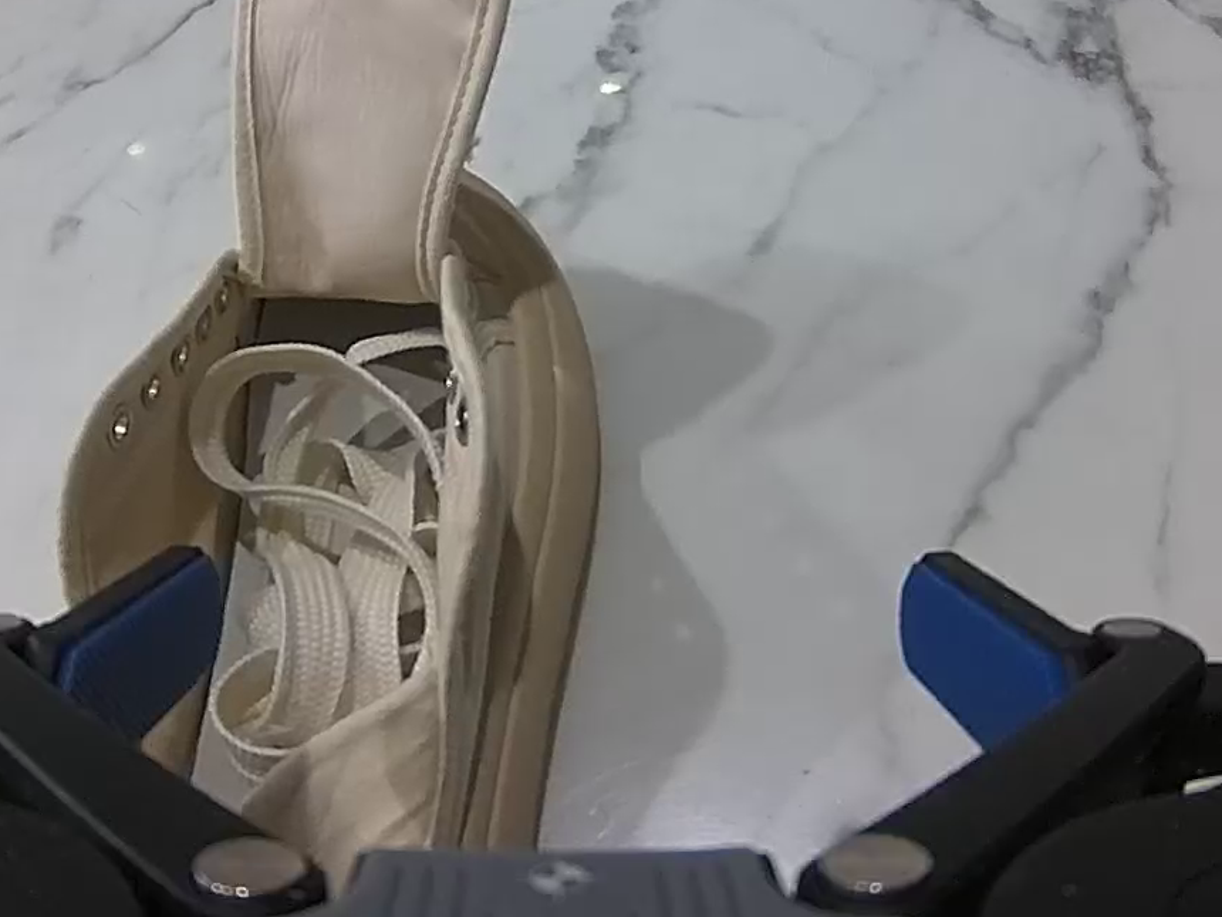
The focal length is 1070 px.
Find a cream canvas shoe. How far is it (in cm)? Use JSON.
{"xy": [367, 410], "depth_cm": 25.9}
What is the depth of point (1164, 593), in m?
0.25
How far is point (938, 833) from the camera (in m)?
0.06
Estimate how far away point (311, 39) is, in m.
0.25
